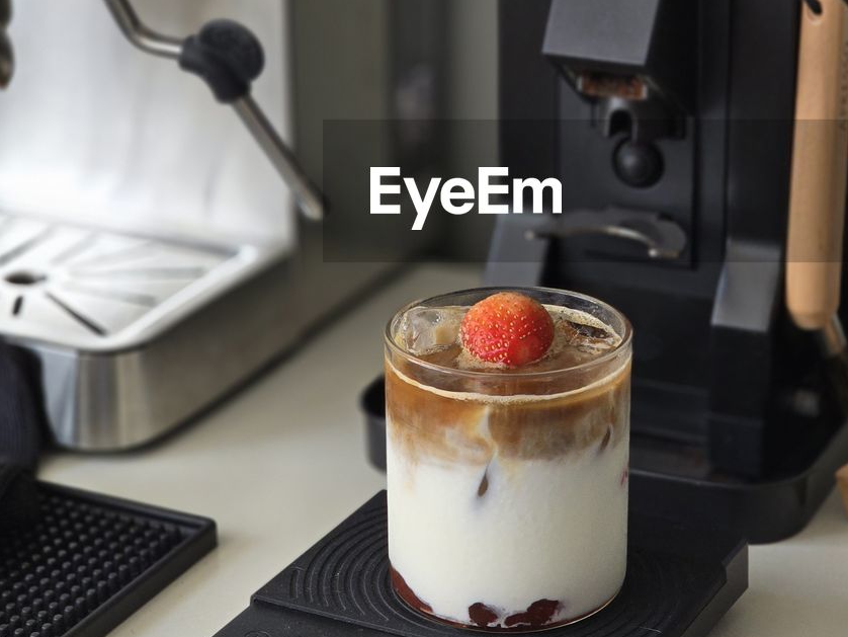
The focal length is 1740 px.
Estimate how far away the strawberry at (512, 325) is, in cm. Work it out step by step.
Edges: (459, 330), (554, 330)
True span ≈ 4.1 cm
Apparent span = 554 − 459 = 95 px
Depth = focal length × true span / apparent span = 1740 × 4.1 / 95 = 75.1 cm
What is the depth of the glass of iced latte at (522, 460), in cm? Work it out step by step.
Edges: (503, 290), (503, 632)
True span ≈ 15.0 cm
Apparent span = 632 − 290 = 342 px
Depth = focal length × true span / apparent span = 1740 × 15.0 / 342 = 76.3 cm
